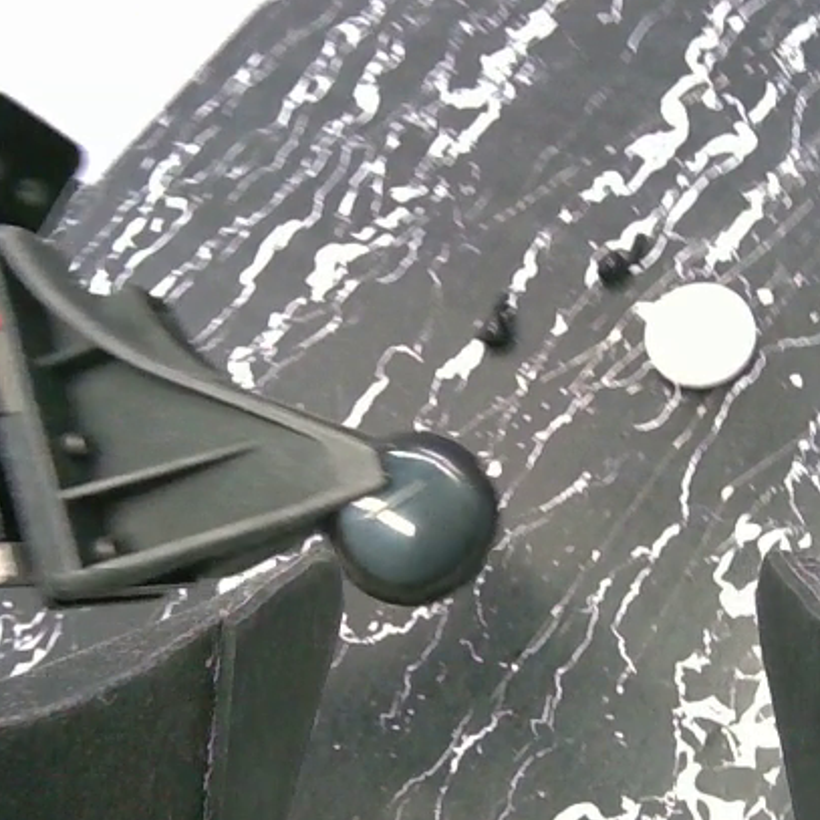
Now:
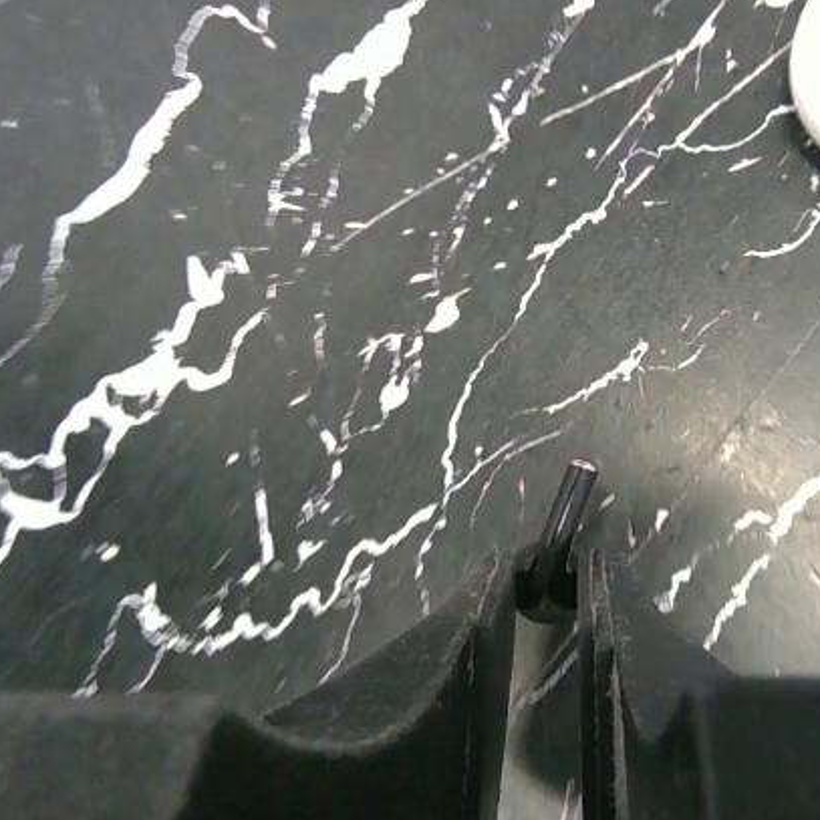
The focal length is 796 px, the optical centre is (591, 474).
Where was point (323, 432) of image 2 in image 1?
hidden
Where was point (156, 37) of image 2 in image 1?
[369, 362]
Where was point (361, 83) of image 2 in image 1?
[460, 372]
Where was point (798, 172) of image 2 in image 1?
[659, 390]
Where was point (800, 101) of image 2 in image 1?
[652, 358]
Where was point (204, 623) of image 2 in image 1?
[369, 628]
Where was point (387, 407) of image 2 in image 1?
hidden
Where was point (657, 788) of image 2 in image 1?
on the gripper
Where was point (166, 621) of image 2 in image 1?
[350, 629]
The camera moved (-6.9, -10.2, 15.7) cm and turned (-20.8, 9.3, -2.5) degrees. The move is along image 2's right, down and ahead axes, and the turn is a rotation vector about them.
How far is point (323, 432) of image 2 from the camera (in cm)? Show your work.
Match in image 1: hidden, so can't triangulate
Depth by eye ≈ 18.9 cm
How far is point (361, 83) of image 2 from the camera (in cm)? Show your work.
Match in image 1: (460, 372)
Lens distortion: small
Without the rotation = (460, 372) rotated by (20.8, -9.3, 2.5) degrees = (307, 26)
Parallax in y = 26 − 83 = -57 px
Pixels from centre = 26 − 474 = -448 px
Depth = (focal length × move down − pixels from centre × move ahead) ÷ parallax = (796 × (-10.2) − (-448) × 15.7) ÷ (-57) = (-8119.2 − (-7033.6)) ÷ (-57) = -1085.6 ÷ (-57) = 19.0 cm
